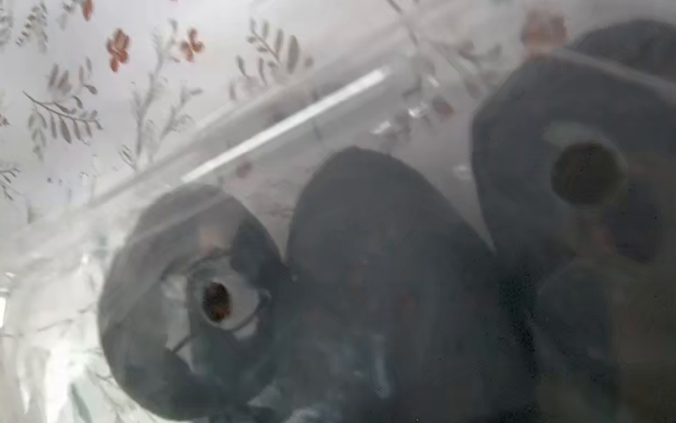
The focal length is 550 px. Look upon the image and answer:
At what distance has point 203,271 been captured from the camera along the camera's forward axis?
0.10 metres

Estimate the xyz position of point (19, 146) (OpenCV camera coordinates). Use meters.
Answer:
(-0.178, -0.034, 0.276)

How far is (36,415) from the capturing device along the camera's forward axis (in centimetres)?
26.8

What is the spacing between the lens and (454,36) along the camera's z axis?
0.577 ft

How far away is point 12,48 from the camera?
0.28m

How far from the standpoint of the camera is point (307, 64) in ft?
0.65

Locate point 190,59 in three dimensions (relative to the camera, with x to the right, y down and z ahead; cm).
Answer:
(-6.3, -5.9, 22.2)

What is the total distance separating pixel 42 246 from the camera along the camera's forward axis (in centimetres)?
26.6

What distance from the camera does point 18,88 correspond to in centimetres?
27.8

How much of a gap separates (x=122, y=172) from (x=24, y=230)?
0.09 metres

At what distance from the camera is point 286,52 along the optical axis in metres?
0.20

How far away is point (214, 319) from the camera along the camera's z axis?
104mm

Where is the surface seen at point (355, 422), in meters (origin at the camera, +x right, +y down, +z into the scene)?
(0.002, 0.034, 0.095)
